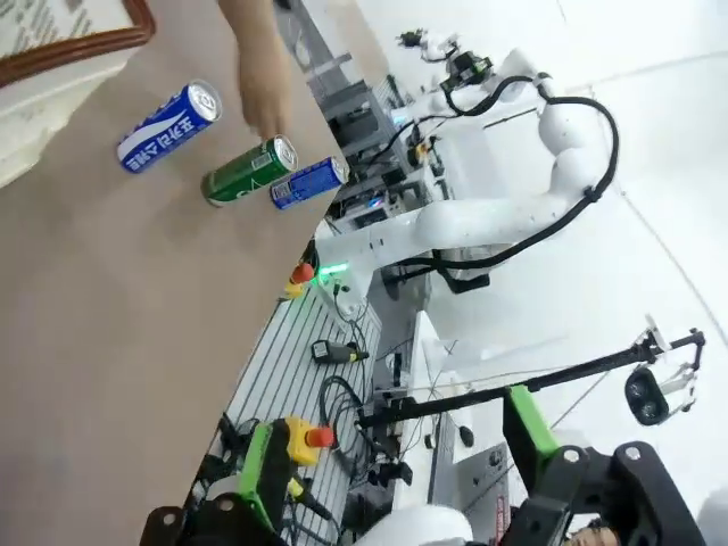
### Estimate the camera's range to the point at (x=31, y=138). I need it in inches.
8.4

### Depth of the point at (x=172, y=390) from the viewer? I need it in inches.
16.1

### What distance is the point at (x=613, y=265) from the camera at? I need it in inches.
125.2

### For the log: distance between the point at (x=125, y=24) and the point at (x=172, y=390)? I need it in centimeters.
36.1

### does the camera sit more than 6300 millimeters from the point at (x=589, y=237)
no

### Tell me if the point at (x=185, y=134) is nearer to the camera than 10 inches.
no

